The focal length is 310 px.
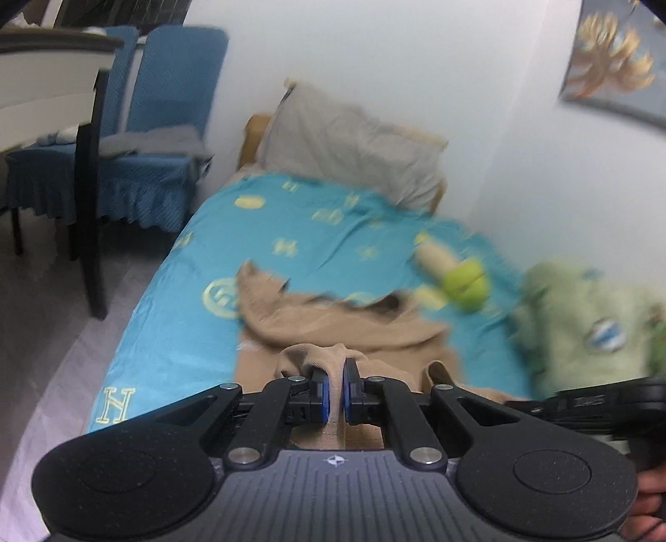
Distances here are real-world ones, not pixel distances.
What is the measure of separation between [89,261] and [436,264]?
0.86 m

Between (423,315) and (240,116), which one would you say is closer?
(423,315)

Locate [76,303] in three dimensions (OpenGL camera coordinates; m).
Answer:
(-0.814, -0.044, -0.718)

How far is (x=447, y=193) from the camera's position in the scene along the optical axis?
51.72 inches

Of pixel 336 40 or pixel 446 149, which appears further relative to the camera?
pixel 446 149

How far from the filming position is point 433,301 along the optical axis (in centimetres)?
57.3

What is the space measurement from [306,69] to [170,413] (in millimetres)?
1257

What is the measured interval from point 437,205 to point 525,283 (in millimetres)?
775

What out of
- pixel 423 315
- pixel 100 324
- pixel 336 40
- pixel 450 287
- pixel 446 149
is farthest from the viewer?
pixel 446 149

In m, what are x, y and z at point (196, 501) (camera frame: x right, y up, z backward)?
(-0.025, -0.038, -0.042)

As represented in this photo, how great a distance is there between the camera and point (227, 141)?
109.2 cm

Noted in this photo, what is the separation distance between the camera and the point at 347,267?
566 mm

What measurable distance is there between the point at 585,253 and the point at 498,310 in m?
0.47

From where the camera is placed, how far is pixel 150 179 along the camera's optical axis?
0.76 meters

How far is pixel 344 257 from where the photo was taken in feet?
1.97

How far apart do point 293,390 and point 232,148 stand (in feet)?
4.07

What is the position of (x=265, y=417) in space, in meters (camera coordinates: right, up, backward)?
(-0.019, -0.034, -0.076)

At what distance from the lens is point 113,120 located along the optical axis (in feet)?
2.90

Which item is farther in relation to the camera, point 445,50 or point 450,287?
point 445,50

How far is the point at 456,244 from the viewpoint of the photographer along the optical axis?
966mm

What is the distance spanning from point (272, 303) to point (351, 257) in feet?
0.98

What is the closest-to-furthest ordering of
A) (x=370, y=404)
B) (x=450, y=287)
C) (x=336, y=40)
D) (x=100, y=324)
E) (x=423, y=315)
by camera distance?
(x=370, y=404) < (x=423, y=315) < (x=450, y=287) < (x=100, y=324) < (x=336, y=40)

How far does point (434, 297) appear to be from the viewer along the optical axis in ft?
1.93
